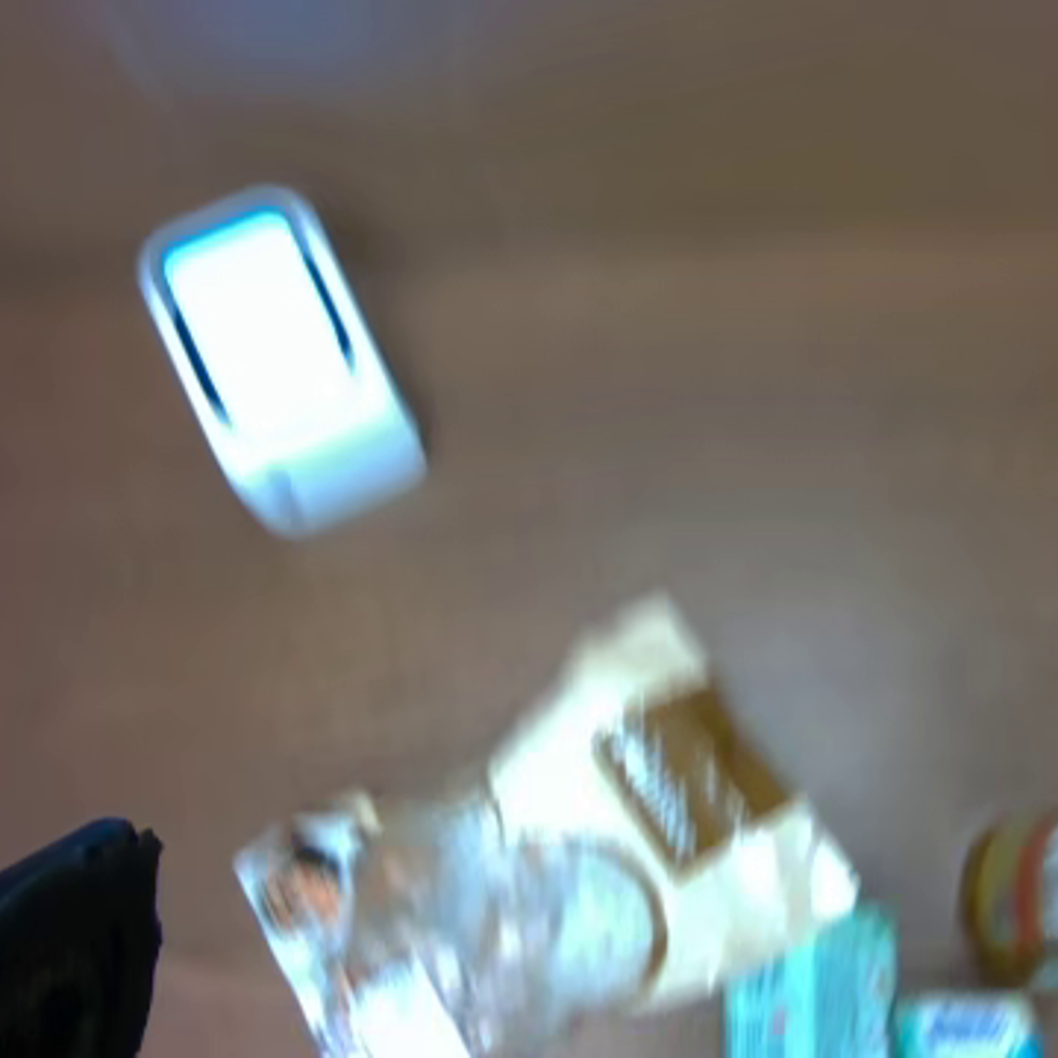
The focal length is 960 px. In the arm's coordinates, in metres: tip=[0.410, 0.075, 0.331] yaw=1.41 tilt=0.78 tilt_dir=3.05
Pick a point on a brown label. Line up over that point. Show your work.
Brown label: pixel (697, 780)
Spot straight below the gripper: (706, 871)
Offset right in the picture: about -0.003 m
Offset up in the picture: about 0.036 m
Picture right, in the arm's axes = (cos(yaw), sin(yaw)) = (cos(1.41), sin(1.41)) = (0.160, 0.987)
Picture up, in the arm's axes = (-sin(yaw), cos(yaw)) = (-0.987, 0.160)
Move = offset right * picture right + offset up * picture up = -0.003 * (0.160, 0.987) + 0.036 * (-0.987, 0.160) = (-0.036, 0.003) m
New position = tip + move = (0.410, 0.075) + (-0.036, 0.003) = (0.374, 0.078) m
Distance to move = sqrt((-0.036)^2 + 0.003^2) = 0.036 m
Lined up before moving (within 0.02 m)? 0.036 >= 0.02, so no
